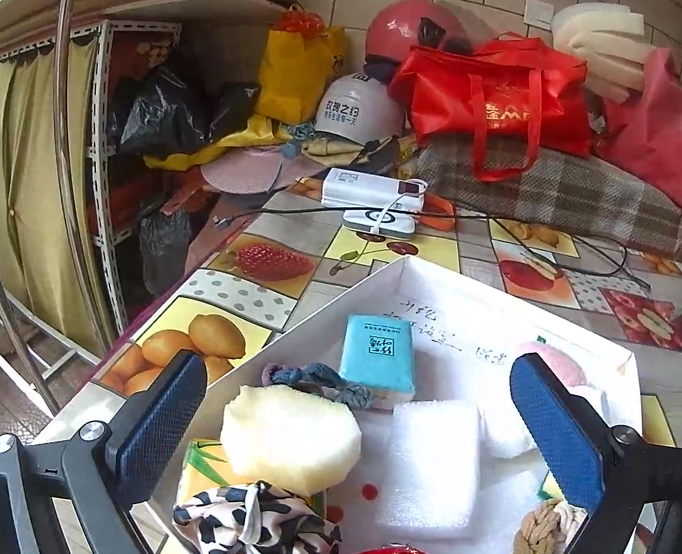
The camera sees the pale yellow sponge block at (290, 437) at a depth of 15 centimeters.
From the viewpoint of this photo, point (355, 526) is 16 centimeters away.
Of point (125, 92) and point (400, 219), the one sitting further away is point (125, 92).
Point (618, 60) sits 51 centimeters from the camera.
